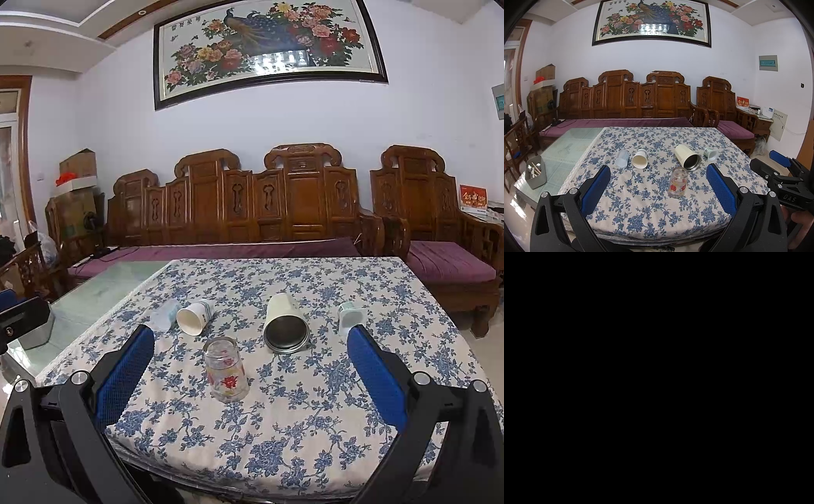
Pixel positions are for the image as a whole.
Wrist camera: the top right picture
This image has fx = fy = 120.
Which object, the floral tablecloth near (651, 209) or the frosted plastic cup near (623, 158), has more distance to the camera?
frosted plastic cup
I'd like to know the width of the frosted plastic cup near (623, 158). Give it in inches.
2.2
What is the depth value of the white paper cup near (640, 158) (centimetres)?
50.2
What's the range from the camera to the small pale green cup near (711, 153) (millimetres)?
560
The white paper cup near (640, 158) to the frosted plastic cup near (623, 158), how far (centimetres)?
7.8
